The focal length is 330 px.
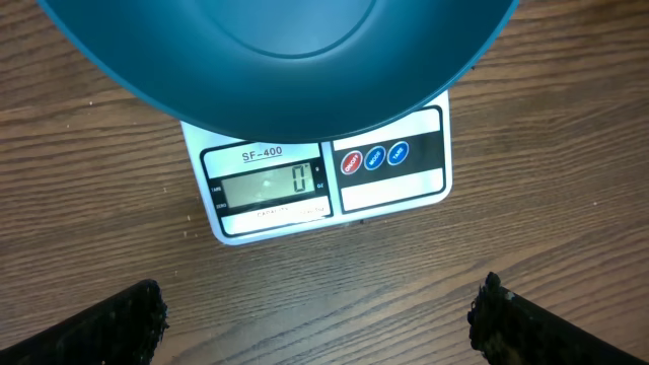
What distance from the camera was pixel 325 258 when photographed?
0.226 metres

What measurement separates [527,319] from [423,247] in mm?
159

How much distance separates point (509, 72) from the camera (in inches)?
8.50

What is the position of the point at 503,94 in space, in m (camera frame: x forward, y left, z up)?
(0.218, -0.118, 0.059)

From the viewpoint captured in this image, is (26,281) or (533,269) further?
(533,269)

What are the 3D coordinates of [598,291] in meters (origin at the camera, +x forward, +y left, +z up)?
(0.254, -0.213, -0.084)

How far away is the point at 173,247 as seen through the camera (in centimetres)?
21.3

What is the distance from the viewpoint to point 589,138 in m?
0.230

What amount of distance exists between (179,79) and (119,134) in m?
0.097

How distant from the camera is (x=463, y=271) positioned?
239 millimetres

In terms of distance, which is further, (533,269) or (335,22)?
(533,269)

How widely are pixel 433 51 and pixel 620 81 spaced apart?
183mm

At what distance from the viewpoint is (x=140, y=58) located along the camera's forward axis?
0.116m

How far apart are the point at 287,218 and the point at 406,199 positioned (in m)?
0.075

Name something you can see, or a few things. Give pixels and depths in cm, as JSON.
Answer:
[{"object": "white scale", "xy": [325, 173], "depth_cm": 19.7}, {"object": "blue bowl", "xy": [274, 61], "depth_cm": 17.2}]

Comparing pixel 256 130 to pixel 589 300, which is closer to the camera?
pixel 256 130

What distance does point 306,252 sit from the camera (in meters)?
0.224

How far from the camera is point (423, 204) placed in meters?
0.211
